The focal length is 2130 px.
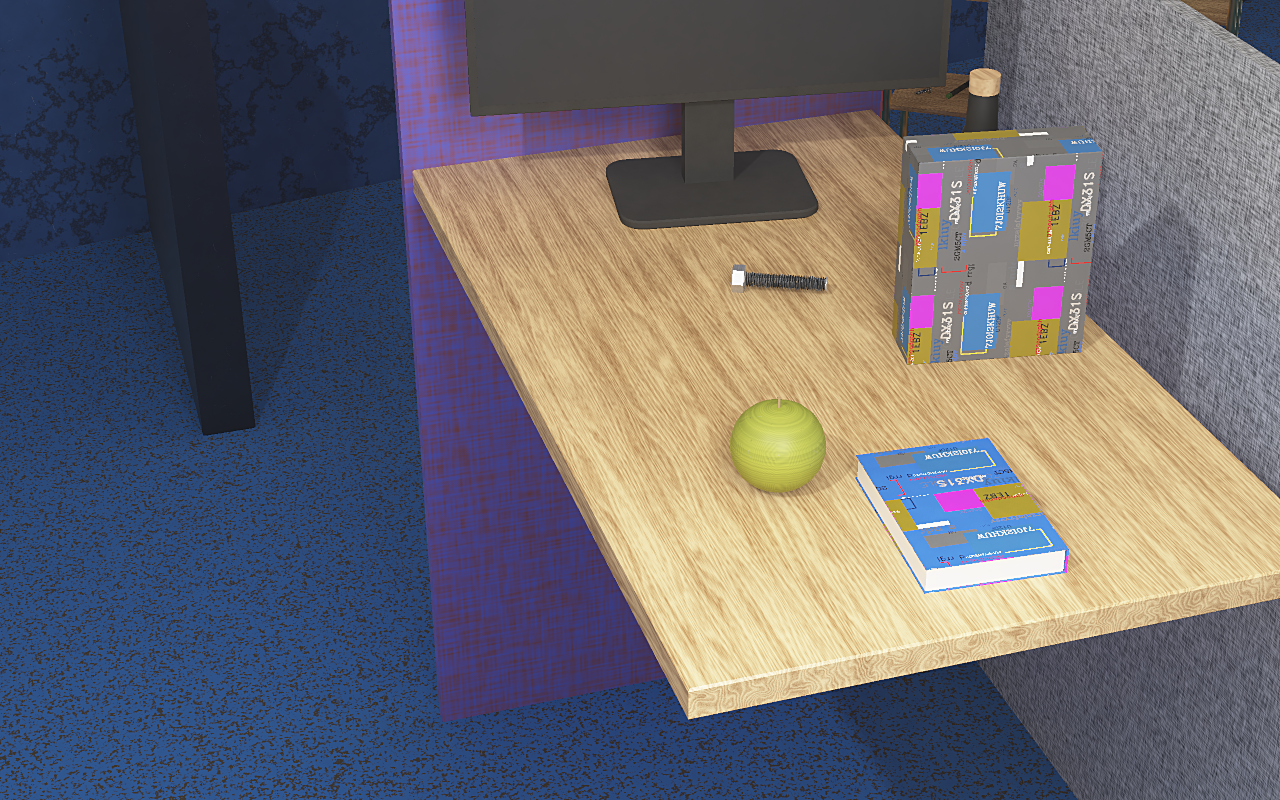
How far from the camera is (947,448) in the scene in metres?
1.867

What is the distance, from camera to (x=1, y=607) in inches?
121.47

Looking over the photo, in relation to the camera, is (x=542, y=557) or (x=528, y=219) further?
(x=542, y=557)

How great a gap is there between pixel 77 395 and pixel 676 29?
1.705 m

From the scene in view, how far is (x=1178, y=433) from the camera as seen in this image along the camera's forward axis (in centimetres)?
193.1

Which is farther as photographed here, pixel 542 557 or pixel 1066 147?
pixel 542 557

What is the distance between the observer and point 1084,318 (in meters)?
2.043

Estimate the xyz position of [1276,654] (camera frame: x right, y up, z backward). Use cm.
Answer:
(65.2, -26.1, -218.4)

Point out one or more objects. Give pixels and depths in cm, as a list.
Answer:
- book [960, 515]: 177.5 cm
- bolt [773, 280]: 216.7 cm

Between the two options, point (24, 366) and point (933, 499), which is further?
point (24, 366)

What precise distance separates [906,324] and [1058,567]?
1.211 feet

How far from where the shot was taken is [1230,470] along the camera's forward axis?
1.876 meters

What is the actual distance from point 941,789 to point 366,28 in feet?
6.937

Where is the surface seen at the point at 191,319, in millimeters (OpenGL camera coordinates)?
(-711, 128, -3382)

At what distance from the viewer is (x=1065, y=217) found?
1.985 metres

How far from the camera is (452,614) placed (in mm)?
2769

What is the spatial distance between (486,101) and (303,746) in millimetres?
975

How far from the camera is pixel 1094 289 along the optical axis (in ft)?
8.011
